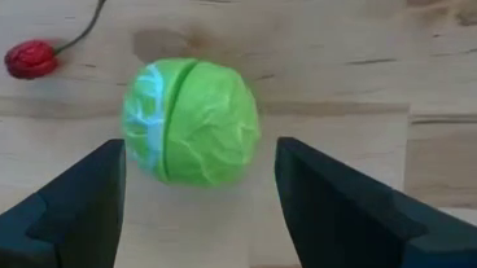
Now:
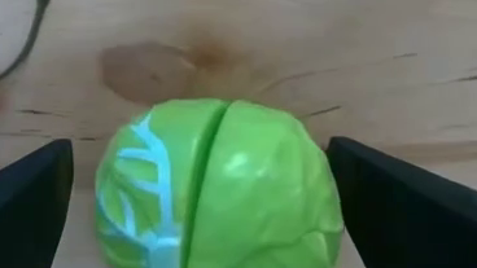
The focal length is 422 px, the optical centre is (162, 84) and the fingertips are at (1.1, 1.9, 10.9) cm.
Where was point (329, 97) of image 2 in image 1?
[269, 68]
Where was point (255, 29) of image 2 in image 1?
[226, 24]
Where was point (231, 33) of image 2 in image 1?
[211, 25]
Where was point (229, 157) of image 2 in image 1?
[193, 84]
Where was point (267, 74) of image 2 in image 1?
[232, 52]
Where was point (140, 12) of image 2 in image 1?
[158, 10]
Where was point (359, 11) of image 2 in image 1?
[285, 18]
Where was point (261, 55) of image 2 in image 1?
[228, 39]
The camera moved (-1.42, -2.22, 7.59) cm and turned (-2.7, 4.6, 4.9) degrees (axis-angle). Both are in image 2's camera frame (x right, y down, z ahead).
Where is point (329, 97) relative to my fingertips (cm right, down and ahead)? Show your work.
Match in image 1: (269, 68)
Lens distortion: small
With the camera's turn undone = (269, 68) rotated by (2.7, -4.6, -4.9) degrees = (231, 41)
Parallax in x = 231 − 329 = -98 px
Pixels from centre = 231 − 162 = 69 px
Depth = (focal length × move right − pixels from centre × move ahead) / parallax = (422 × (-1.42) − 69 × 7.59) / (-98) = (-599.24 − 523.71) / (-98) = -1122.95 / (-98) = 11.5 cm
Right of the camera = (x − centre x) × depth / focal length = (329 − 162) × 11.5 / 422 = 4.6 cm
Down from the camera = (y − centre y) × depth / focal length = (97 − 84) × 11.5 / 422 = 0.4 cm
From the fingertips = (right, down, depth) − fingertips = (4.6, 0.4, 11.5) − (1.1, 1.9, 10.9) = (3.5, -1.5, 0.6) cm
Between the fingers? maybe
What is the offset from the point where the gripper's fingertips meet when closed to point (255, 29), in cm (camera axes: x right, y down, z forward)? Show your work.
Match in image 1: (226, 24)
Lens distortion: small
With the camera's turn undone = (226, 24) rotated by (2.7, -4.6, -4.9) degrees = (186, 0)
Parallax in x = 186 − 255 = -69 px
Pixels from centre = 186 − 162 = 24 px
Depth = (focal length × move right − pixels from centre × move ahead) / parallax = (422 × (-1.42) − 24 × 7.59) / (-69) = (-599.24 − 182.16) / (-69) = -781.4 / (-69) = 11.3 cm
Right of the camera = (x − centre x) × depth / focal length = (255 − 162) × 11.3 / 422 = 2.5 cm
Down from the camera = (y − centre y) × depth / focal length = (29 − 84) × 11.3 / 422 = -1.5 cm
From the fingertips = (right, down, depth) − fingertips = (2.5, -1.5, 11.3) − (1.1, 1.9, 10.9) = (1.4, -3.4, 0.4) cm
Between the fingers? no
